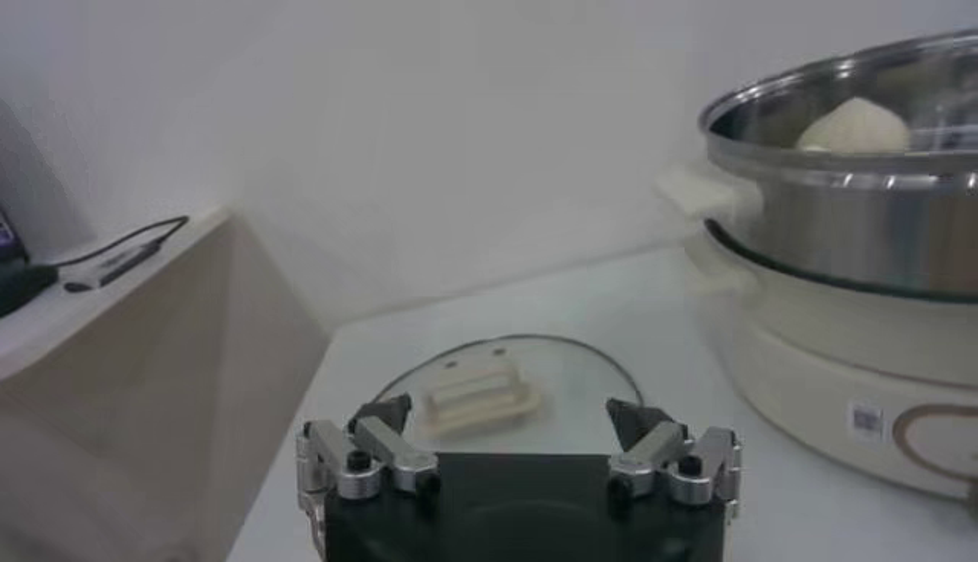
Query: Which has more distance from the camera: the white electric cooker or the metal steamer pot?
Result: the white electric cooker
